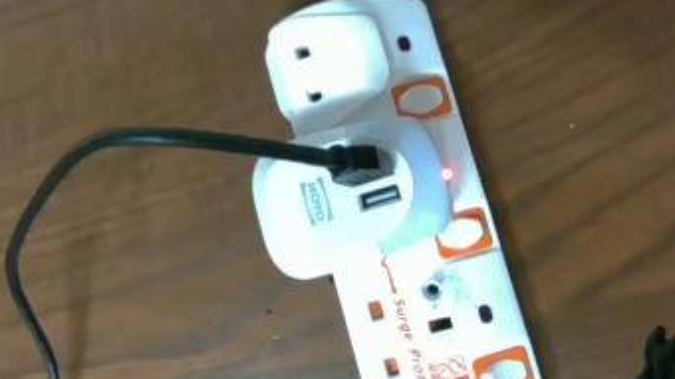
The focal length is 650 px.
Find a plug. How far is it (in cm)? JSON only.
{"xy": [332, 221], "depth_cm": 22.8}
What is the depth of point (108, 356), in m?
0.311
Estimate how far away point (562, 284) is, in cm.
26.5
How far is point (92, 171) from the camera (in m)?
0.319
